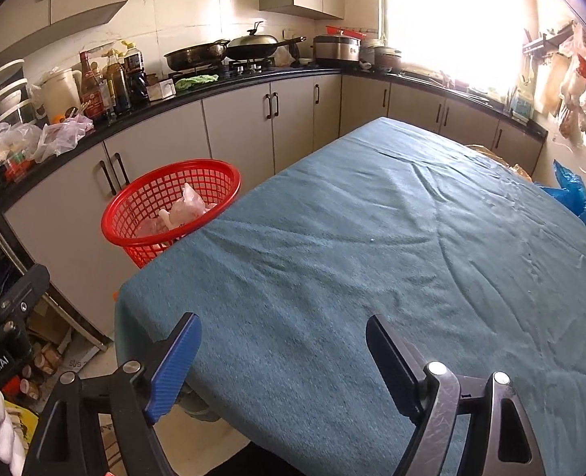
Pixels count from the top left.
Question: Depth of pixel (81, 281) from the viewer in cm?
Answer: 62.7

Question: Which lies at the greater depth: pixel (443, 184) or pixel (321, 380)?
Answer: pixel (443, 184)

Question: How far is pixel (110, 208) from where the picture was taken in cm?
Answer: 29.0

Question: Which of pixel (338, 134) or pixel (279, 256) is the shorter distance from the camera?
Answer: pixel (279, 256)

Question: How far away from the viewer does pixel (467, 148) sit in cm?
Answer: 49.7

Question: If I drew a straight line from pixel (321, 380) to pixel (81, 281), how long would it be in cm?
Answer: 90.0

